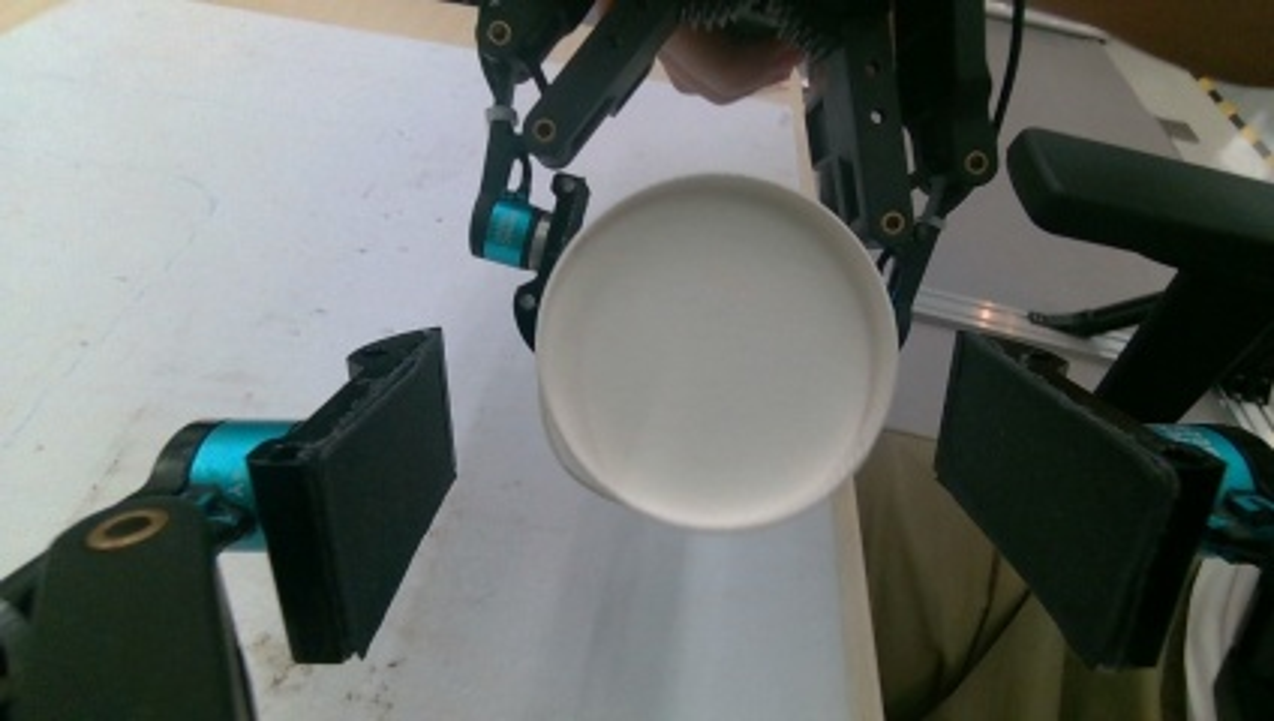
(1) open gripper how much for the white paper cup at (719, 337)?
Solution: about 5.6 centimeters
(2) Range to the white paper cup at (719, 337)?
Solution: about 10.3 centimeters
